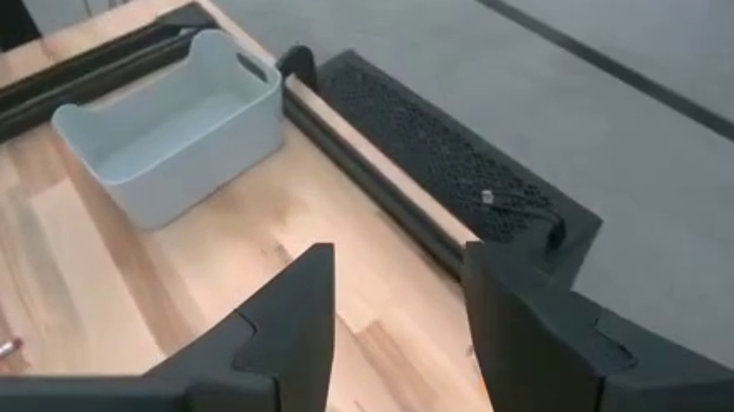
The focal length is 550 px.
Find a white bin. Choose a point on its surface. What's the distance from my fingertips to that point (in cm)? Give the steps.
Where the fingertips would meet: pixel (401, 259), depth ~ 10.9 cm
White bin: pixel (128, 144), depth ~ 59.1 cm
Forward = object depth - fingertip depth = 59.1 - 10.9 = 48.2 cm
Right of the fingertips ~ -24.9 cm
Down from the fingertips ~ -4.2 cm
Total distance = sqrt(forward**2 + right**2 + down**2) = sqrt(48.2**2 + (-24.9)**2 + (-4.2)**2) = 54.4 cm
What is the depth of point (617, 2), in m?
2.226
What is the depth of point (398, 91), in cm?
103.6
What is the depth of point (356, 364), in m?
0.422
